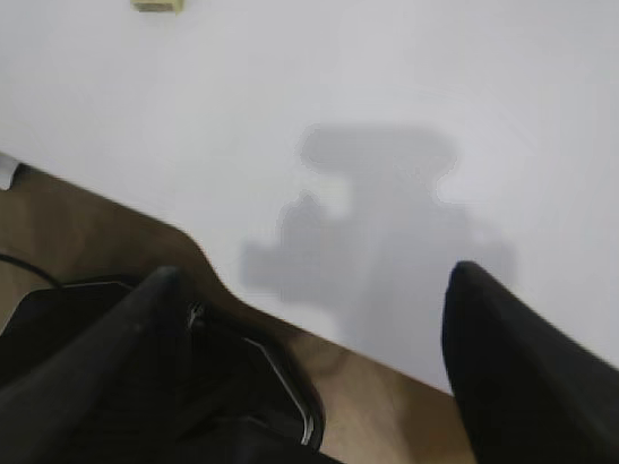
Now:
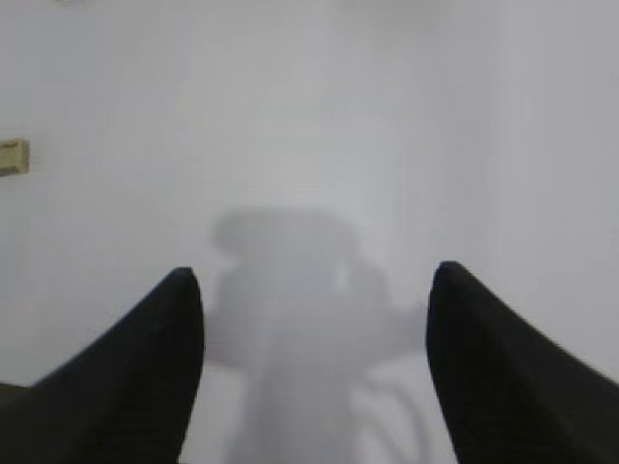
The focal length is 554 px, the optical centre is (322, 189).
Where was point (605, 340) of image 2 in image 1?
out of view
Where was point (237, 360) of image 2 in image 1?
[353, 237]
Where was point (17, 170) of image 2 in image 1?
[172, 8]
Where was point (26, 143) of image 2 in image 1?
out of view
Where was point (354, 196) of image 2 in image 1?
[509, 98]
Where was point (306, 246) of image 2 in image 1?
[444, 141]
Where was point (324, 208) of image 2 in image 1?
[472, 105]
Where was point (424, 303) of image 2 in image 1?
[562, 227]
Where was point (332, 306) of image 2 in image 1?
[460, 207]
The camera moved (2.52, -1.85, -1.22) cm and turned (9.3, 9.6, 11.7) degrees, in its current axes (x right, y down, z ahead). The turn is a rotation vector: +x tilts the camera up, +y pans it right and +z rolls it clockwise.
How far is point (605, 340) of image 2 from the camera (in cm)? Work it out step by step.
Same point in image 1: out of view, so can't triangulate
Depth ≈ 32.7 cm
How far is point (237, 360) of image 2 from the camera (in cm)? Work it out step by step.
Same point in image 1: (353, 237)
Lens distortion: small
With the camera's turn undone = (353, 237) rotated by (-9.3, -9.6, -11.7) degrees = (279, 332)
Shift in x = 279 − 237 = 42 px
Pixels from centre = 279 − 322 = -43 px
Depth = (focal length × move right − pixels from centre × move ahead) ÷ shift = (554 × 2.52 − (-43) × (-1.22)) ÷ 42 = (1396.08 − 52.46) ÷ 42 = 1343.62 ÷ 42 = 32.0 cm
